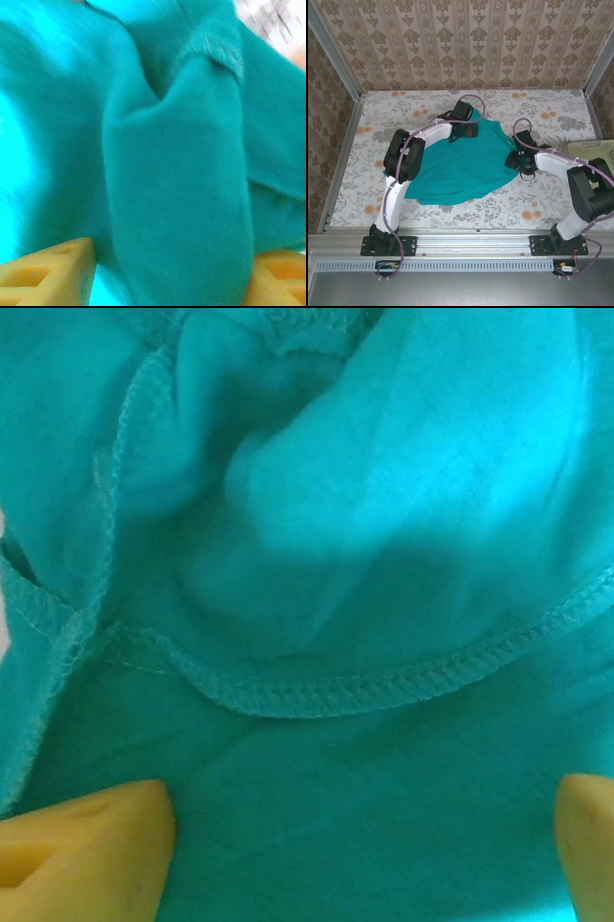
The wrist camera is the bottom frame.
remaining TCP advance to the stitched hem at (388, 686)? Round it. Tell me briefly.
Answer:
1 cm forward.
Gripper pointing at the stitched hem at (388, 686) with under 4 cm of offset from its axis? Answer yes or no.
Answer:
Yes
